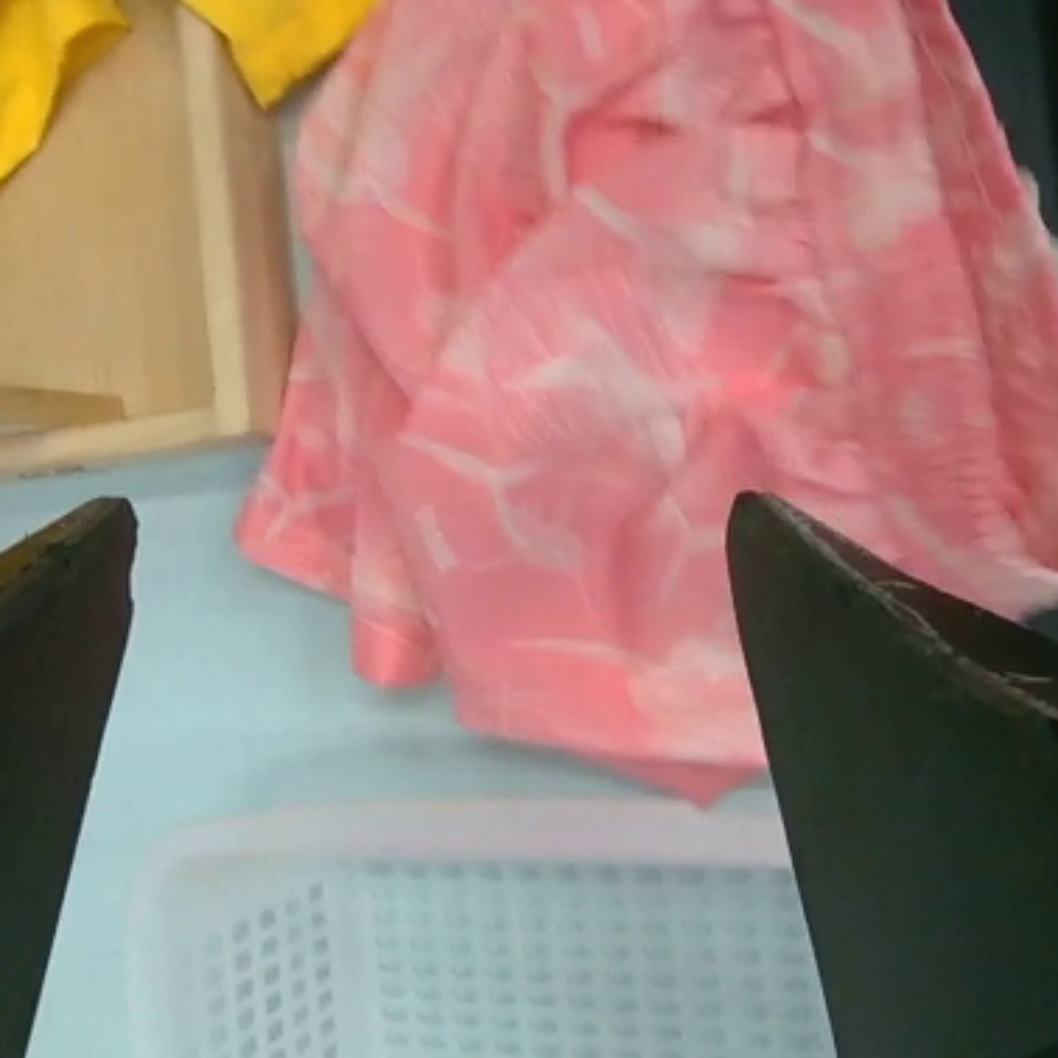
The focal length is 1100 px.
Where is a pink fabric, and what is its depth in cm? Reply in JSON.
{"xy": [673, 230], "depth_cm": 36.3}
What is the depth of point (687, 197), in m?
0.367
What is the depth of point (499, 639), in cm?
38.8
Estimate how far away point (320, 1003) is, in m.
0.440
